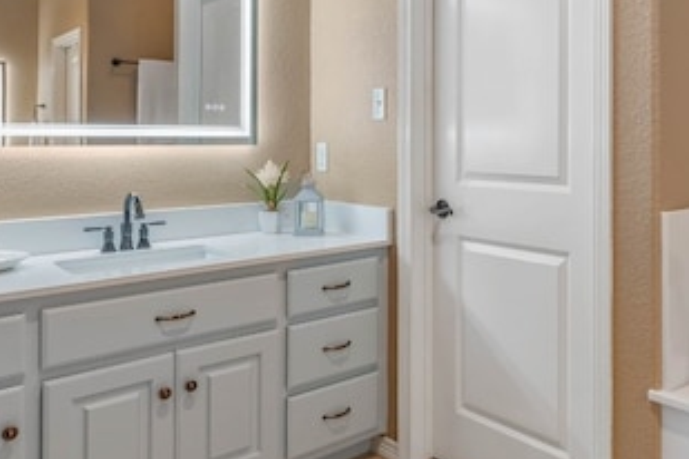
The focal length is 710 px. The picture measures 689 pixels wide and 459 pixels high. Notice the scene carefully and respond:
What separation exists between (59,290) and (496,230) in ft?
4.01

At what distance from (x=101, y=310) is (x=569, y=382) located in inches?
51.4

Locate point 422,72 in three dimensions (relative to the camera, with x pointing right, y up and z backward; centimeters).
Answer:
(28, 54, -242)

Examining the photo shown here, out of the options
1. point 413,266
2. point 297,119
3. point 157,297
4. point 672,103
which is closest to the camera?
point 672,103

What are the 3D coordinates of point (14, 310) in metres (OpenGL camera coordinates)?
(-0.78, -0.20, -1.91)

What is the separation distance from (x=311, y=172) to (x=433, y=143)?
0.69m

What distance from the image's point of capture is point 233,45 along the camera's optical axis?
284cm

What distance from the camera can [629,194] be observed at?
1.66 m

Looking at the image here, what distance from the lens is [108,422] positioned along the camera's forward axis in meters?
2.04

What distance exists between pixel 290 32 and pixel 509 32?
1104mm

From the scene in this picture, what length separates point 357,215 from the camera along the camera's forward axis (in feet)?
8.85

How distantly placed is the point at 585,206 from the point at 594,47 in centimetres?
45

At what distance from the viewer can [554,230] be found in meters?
2.02

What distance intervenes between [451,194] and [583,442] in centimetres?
92

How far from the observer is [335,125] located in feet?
9.32

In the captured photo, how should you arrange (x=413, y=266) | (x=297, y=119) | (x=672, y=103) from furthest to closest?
(x=297, y=119) > (x=413, y=266) > (x=672, y=103)

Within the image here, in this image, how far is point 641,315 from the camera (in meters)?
1.64

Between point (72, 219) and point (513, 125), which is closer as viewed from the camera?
point (513, 125)

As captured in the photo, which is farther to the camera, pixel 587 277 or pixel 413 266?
pixel 413 266

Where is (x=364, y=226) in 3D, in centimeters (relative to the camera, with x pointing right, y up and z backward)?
(9, 1, -267)

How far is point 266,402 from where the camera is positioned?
2320 mm

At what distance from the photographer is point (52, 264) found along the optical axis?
7.60 feet

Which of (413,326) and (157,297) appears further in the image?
(413,326)
